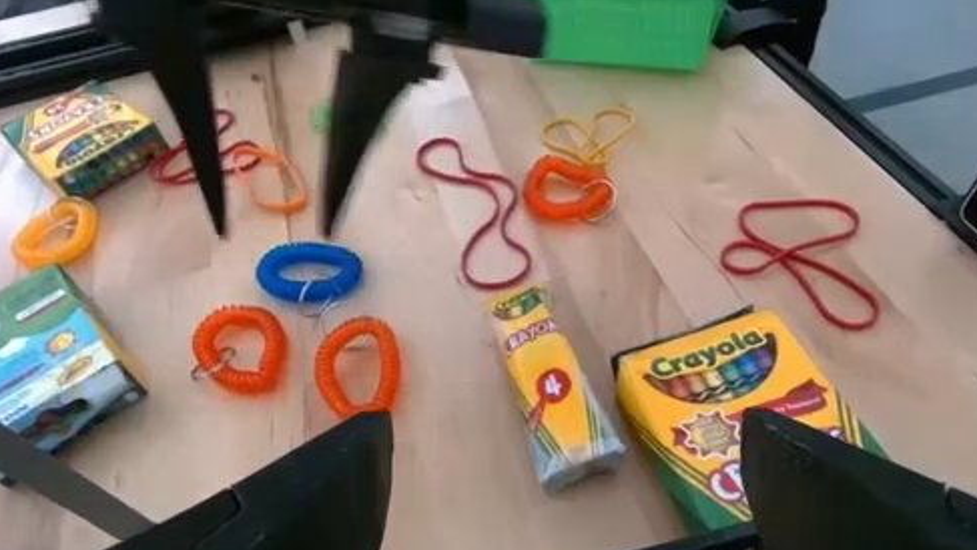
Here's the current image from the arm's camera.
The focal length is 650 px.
**left or right: which way must the box at (x=23, y=354) shift to be centred horizontally in the frame?**
right

**Is the small yellow crayon pack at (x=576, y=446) within the 2 inches mark from the gripper's fingertips when measured in a straight line? Answer yes or no.**
no

**To reach the box at (x=23, y=354), which vertical direction in the picture must the small yellow crayon pack travel?**
up

**Is 3 inches of forward travel too little to carry the fingertips to the point where they line up with the box at (x=23, y=354)? Answer yes or no.**
yes

